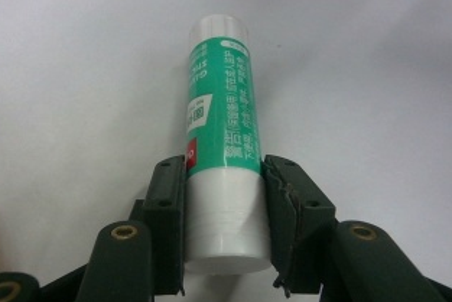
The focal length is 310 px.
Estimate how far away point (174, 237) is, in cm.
7.1
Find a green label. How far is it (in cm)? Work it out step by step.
Position in the image: (221, 114)
Edge pixels: (188, 106), (254, 106)
Apparent span = 254 - 188 = 66 px
Real span ≈ 2.0 cm
Depth = focal length * real span / apparent span = 310 * 2.0 / 66 = 9.4 cm
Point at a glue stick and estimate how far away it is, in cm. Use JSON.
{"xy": [226, 220], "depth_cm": 7.6}
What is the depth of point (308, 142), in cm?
13.8
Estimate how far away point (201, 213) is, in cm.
7.9
